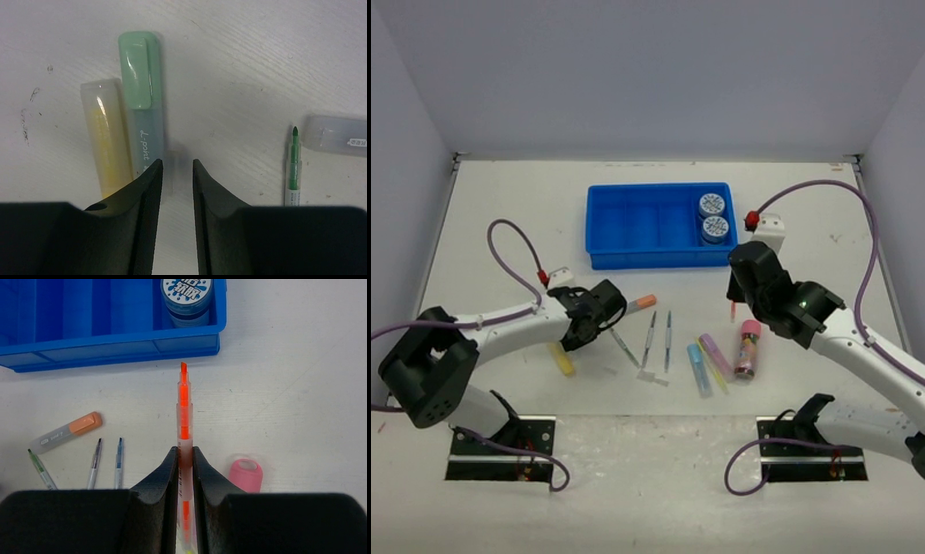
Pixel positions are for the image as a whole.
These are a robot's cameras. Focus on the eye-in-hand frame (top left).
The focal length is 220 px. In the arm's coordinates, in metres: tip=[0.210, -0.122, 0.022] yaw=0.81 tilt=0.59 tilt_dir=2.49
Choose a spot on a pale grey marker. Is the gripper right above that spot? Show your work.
Pale grey marker: at (335, 134)
Spot straight below the gripper: (177, 166)
Error right in the image ≈ 0.102 m
Error up in the image ≈ 0.029 m
Image right, in the arm's axes = (cos(yaw), sin(yaw)) = (cos(0.81), sin(0.81)) = (0.689, 0.724)
Image up, in the arm's axes = (-sin(yaw), cos(yaw)) = (-0.724, 0.689)
Move = error right × image right + error up × image up = 0.102 × (0.689, 0.724) + 0.029 × (-0.724, 0.689) = (0.049, 0.094) m
Target = tip + move = (0.210, -0.122) + (0.049, 0.094) = (0.259, -0.028) m
Length of the move = √(0.049² + 0.094²) = 0.106 m
Lined up (within 0.02 m)? 0.106 ≥ 0.02, so no
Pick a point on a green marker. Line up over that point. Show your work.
Green marker: at (143, 109)
Spot straight below the gripper: (177, 166)
Error right in the image ≈ -0.020 m
Error up in the image ≈ 0.044 m
Image right, in the arm's axes = (cos(yaw), sin(yaw)) = (cos(0.81), sin(0.81)) = (0.689, 0.724)
Image up, in the arm's axes = (-sin(yaw), cos(yaw)) = (-0.724, 0.689)
Move = error right × image right + error up × image up = -0.020 × (0.689, 0.724) + 0.044 × (-0.724, 0.689) = (-0.046, 0.016) m
Target = tip + move = (0.210, -0.122) + (-0.046, 0.016) = (0.164, -0.106) m
Length of the move = √((-0.046)² + 0.016²) = 0.049 m
Lined up before moving (within 0.02 m)? 0.049 ≥ 0.02, so no
